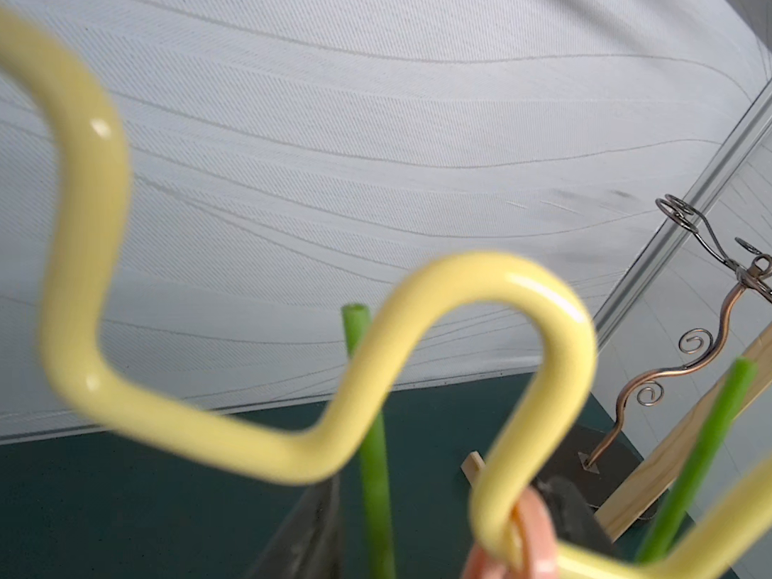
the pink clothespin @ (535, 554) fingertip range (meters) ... 0.03
